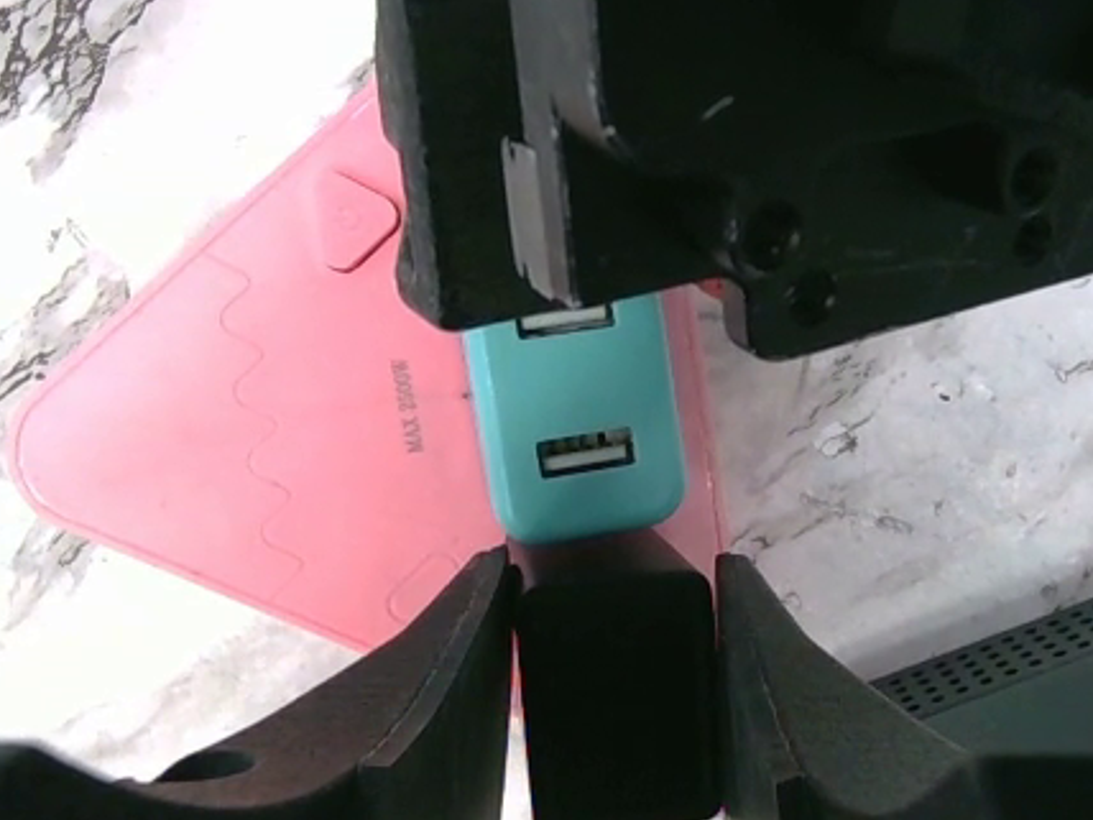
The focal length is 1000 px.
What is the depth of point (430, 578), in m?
0.176
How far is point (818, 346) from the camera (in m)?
0.068
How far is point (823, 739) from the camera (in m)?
0.082
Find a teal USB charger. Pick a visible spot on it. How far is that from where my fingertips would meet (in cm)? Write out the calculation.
Where the fingertips would meet: at (616, 581), depth ≈ 14.9 cm
Teal USB charger: at (570, 384), depth ≈ 12.7 cm
Forward = object depth - fingertip depth = 12.7 - 14.9 = -2.2 cm
Right of the fingertips ≈ -0.5 cm
Down from the fingertips ≈ -2.8 cm
Total distance = √(forward² + right² + down²) = √((-2.2)² + (-0.5)² + (-2.8)²) = 3.6 cm
